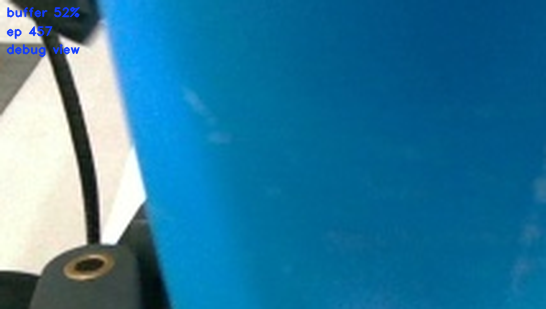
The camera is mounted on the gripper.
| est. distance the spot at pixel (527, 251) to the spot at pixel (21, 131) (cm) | 137.9 |
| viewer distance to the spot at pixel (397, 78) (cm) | 4.0 |
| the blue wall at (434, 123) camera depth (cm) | 4.2 |
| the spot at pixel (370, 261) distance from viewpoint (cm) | 5.1 |
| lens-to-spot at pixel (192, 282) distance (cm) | 6.2 |
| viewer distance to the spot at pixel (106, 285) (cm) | 7.7 |
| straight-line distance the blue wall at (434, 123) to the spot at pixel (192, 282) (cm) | 3.3 |
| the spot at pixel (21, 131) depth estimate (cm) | 129.3 |
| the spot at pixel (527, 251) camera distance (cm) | 4.8 |
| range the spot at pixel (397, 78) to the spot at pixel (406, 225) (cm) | 1.4 |
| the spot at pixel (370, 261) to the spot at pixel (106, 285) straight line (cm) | 4.1 |
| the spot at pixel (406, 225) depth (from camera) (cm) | 4.8 |
